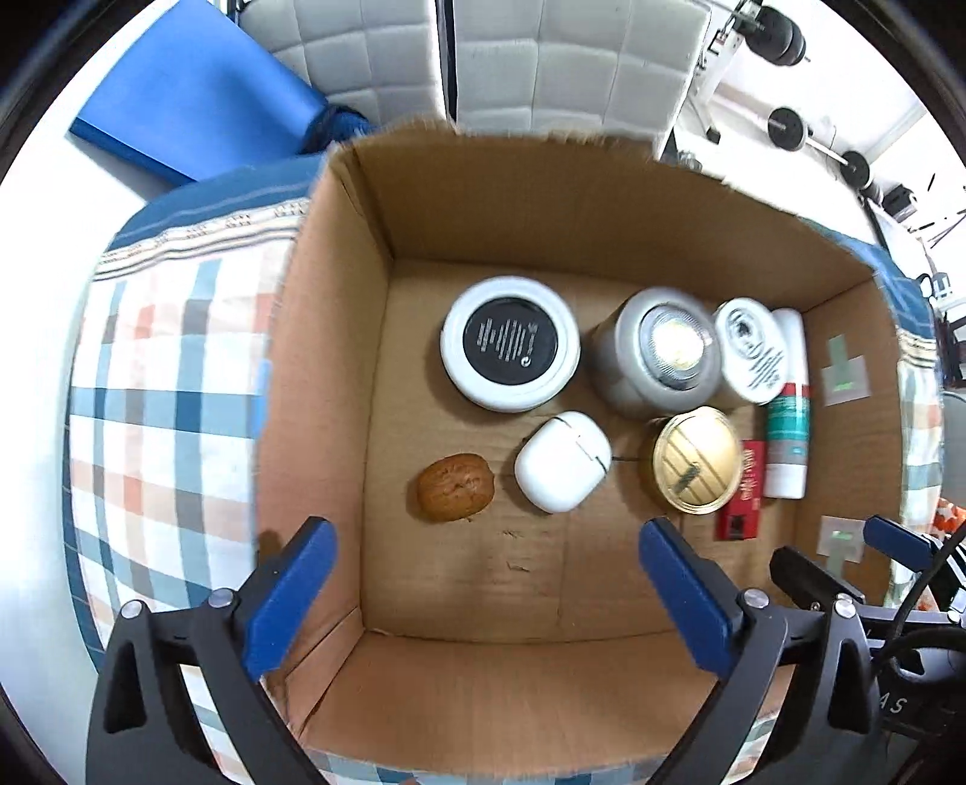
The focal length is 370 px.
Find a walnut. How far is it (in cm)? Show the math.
Location: (453, 486)
Opposite edges: (417, 500), (492, 475)
Apparent span = sqrt((492 - 417)^2 + (500 - 475)^2) = 79 px
Actual span: about 3.9 cm
Distance from the camera = focal length * actual span / apparent span = 370 * 3.9 / 79 = 18.3 cm
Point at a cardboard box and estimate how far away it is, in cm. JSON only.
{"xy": [326, 375], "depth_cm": 14.3}
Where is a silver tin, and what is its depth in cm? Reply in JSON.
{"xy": [661, 354], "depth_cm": 16.4}
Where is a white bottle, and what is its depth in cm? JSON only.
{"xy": [786, 411], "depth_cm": 18.5}
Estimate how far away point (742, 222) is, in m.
0.140
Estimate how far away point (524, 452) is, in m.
0.188
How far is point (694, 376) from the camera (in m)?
0.164
